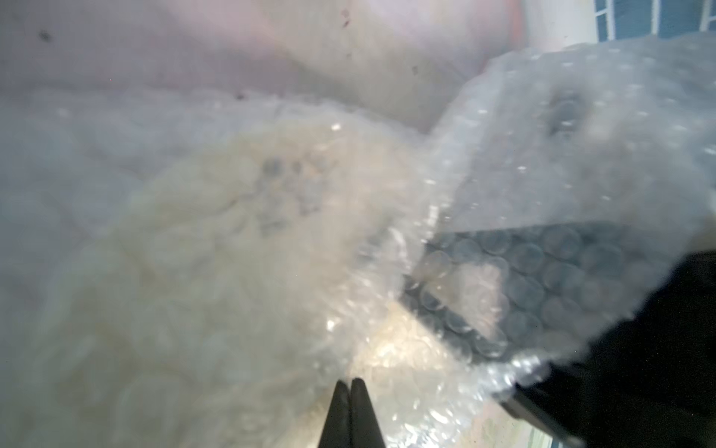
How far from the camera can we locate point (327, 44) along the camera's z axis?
84mm

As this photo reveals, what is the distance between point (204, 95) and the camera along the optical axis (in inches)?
2.55

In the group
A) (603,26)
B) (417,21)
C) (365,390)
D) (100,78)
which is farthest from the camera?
(603,26)

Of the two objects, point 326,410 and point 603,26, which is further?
point 603,26

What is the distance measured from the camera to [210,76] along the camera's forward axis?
0.065 metres

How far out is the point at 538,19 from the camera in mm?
196

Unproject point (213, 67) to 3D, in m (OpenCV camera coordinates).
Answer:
(-0.036, -0.040, 0.065)

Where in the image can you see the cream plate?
(216, 271)

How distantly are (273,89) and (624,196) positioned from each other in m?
0.108

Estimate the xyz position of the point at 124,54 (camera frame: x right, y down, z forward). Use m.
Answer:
(-0.050, -0.036, 0.055)

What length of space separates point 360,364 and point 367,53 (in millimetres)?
111

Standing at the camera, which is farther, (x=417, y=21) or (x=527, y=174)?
(x=417, y=21)

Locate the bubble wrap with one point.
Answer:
(484, 162)

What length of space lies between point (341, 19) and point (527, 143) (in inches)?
3.06

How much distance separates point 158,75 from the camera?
0.192 ft

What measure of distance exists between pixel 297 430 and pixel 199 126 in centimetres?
9.9

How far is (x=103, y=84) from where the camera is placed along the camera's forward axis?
53 mm

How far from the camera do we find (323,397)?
9.3 cm

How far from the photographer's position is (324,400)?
0.306ft
